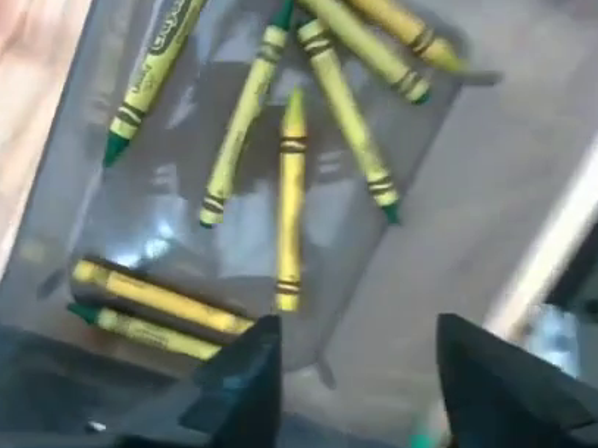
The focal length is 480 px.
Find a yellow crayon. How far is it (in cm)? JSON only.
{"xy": [312, 33], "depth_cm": 17.9}
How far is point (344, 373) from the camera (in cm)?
24.3
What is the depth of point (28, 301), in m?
0.204
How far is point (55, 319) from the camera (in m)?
0.208
